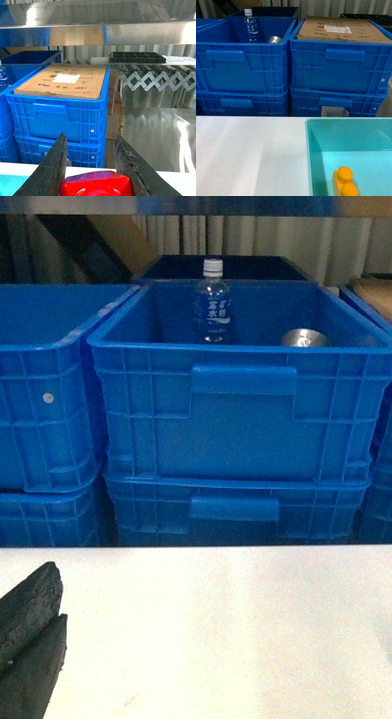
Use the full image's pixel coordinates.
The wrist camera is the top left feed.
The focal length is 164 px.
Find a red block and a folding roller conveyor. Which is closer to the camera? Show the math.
Red block: pixel (95, 183), depth ≈ 7.2 cm
Folding roller conveyor: pixel (163, 74), depth ≈ 127.9 cm
Comparison: 7.2 < 127.9
Closer to the camera: red block
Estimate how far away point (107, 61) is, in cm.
150.5
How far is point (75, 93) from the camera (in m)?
0.516
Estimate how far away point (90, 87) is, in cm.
57.8
